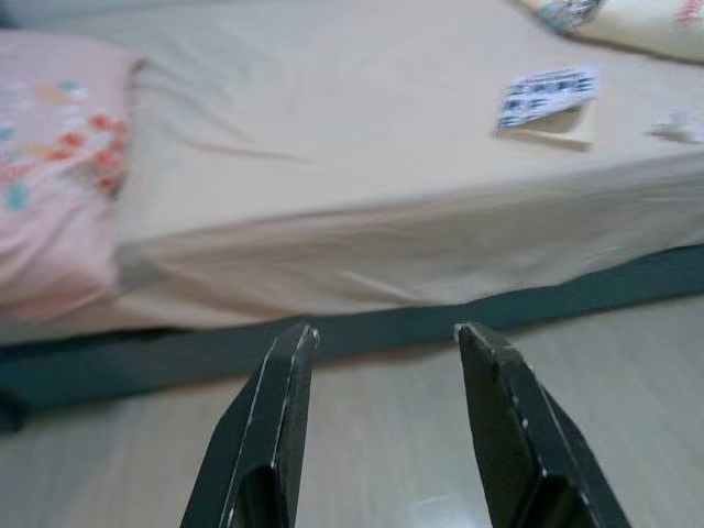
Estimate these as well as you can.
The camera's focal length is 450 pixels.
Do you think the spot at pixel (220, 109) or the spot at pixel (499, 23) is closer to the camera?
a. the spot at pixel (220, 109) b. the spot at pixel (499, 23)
a
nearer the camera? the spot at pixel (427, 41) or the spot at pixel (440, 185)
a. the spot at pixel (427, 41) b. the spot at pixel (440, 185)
b
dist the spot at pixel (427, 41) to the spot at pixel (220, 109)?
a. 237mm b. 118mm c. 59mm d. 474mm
d
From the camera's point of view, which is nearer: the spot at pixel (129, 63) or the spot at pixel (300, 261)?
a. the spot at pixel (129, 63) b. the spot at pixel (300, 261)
b
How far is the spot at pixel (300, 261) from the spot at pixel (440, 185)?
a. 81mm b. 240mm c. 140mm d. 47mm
b
